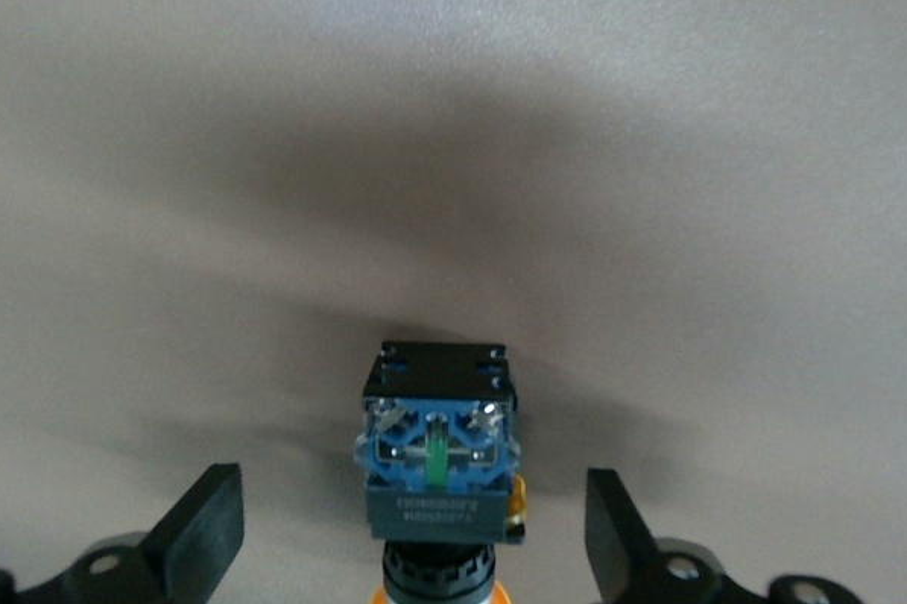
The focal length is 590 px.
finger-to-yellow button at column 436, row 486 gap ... 35 millimeters
